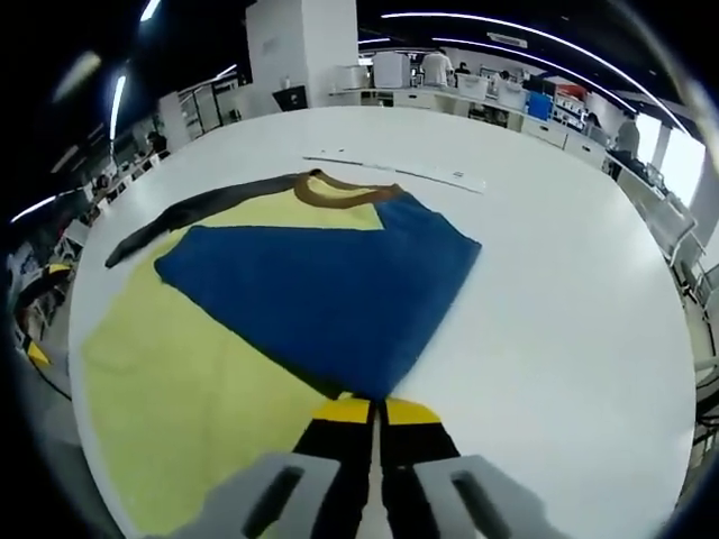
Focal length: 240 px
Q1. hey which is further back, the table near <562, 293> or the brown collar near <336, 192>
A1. The brown collar

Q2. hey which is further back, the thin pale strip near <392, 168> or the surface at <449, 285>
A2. The thin pale strip near <392, 168>

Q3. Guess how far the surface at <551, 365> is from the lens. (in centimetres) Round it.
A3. 12 cm

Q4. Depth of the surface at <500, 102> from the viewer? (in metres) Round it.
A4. 1.36 m

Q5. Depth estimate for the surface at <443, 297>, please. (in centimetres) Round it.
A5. 15 cm

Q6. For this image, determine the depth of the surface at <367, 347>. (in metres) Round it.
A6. 0.13 m

